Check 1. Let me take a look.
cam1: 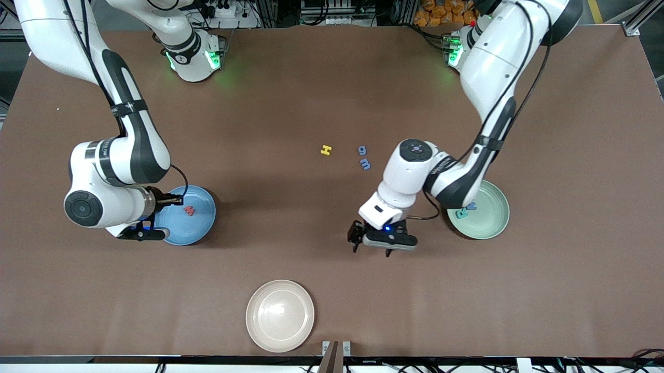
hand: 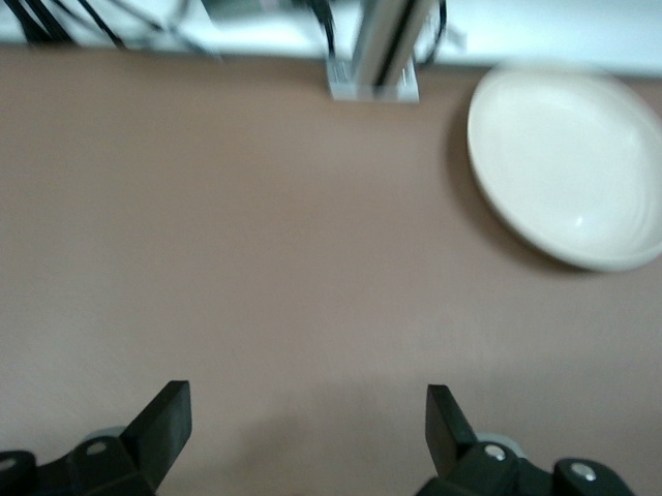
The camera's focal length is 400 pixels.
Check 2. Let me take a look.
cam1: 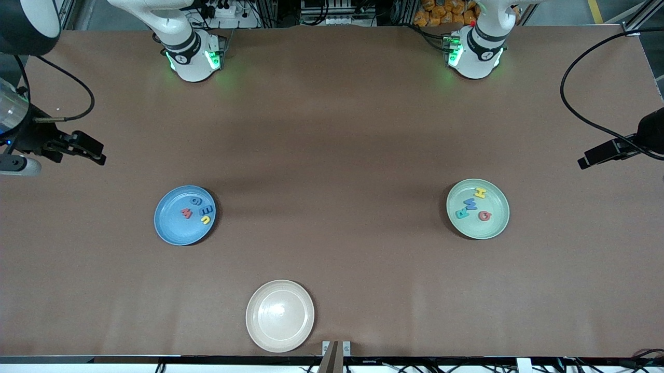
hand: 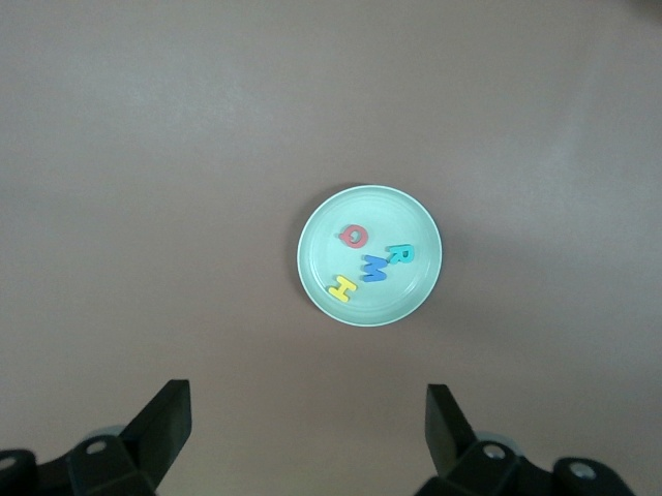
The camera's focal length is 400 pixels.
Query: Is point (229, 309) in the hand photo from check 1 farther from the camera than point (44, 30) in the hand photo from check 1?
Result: No.
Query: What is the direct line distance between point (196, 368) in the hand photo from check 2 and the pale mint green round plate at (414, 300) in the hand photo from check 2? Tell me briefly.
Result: Straight line: 34.1 cm.
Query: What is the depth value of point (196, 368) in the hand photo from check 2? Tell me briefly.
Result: Somewhere near 60.1 cm.
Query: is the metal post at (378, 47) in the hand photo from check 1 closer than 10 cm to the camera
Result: No.
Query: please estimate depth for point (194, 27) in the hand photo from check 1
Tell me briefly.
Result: Close to 34.0 cm.
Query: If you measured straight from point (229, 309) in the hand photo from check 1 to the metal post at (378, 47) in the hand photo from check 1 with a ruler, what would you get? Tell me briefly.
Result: Looks like 22.6 cm.
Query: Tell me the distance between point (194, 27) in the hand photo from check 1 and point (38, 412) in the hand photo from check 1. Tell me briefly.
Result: Estimated: 30.9 cm.
